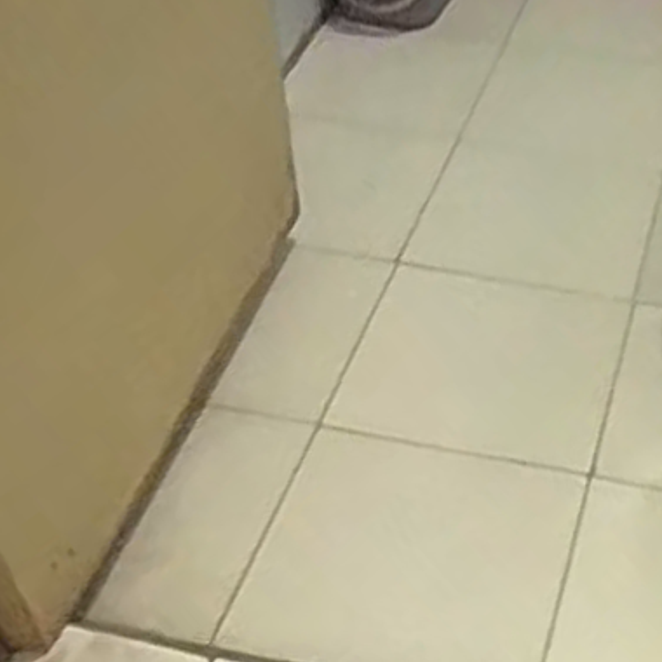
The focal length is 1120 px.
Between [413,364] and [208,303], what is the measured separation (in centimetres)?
24.9

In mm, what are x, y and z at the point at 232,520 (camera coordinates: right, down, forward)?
(-98, 189, 1131)

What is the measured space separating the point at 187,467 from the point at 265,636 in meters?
0.225

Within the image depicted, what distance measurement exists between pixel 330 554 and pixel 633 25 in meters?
1.192

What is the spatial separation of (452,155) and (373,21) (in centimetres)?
37.3

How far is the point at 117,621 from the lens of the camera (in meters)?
1.053

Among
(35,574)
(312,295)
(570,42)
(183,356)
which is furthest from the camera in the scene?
(570,42)

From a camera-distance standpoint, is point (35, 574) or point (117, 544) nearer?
point (35, 574)

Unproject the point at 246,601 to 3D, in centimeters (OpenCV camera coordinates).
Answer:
(-8.2, 25.8, 106.6)

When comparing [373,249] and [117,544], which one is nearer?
[117,544]

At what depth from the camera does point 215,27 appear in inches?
47.11

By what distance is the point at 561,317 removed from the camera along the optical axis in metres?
1.324

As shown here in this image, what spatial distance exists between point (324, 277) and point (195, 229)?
0.961ft

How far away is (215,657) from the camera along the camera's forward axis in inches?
37.72

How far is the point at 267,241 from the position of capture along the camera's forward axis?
4.198 ft

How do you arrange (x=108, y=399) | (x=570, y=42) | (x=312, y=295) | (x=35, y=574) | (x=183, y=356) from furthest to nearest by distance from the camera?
(x=570, y=42) → (x=312, y=295) → (x=183, y=356) → (x=108, y=399) → (x=35, y=574)

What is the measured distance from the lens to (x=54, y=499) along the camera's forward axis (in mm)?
993

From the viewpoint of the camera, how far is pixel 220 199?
46.41 inches

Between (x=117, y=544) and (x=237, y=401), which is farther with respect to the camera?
(x=237, y=401)

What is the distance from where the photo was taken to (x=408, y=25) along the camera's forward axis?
73.88 inches

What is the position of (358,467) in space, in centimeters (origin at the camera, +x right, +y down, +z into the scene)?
(2.8, 14.3, 118.1)

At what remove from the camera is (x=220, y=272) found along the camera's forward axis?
3.950ft

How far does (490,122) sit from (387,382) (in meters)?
0.557
